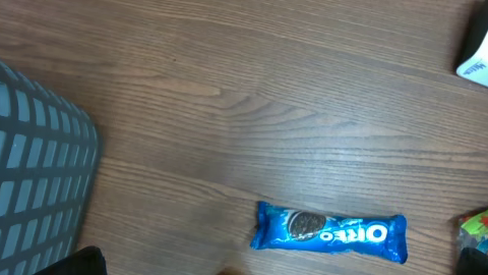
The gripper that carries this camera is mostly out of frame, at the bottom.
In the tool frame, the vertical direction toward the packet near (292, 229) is down.
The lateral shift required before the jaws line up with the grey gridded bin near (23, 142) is 18.4 cm to the left.
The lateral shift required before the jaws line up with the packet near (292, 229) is 2.0 cm to the right.
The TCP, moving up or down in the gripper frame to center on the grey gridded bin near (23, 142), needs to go 2.8 cm down.
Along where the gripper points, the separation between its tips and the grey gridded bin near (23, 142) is 14.6 cm.
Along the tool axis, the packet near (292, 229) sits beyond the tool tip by 24.2 cm.
